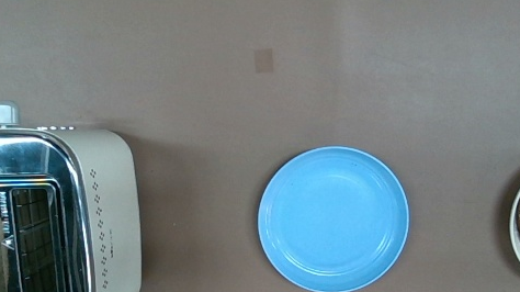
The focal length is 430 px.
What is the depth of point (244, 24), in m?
0.546
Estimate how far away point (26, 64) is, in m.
0.560
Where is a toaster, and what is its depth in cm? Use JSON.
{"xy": [59, 184], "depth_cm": 39.9}
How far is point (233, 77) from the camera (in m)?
0.556
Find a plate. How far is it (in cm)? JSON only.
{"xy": [332, 212], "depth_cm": 57.4}
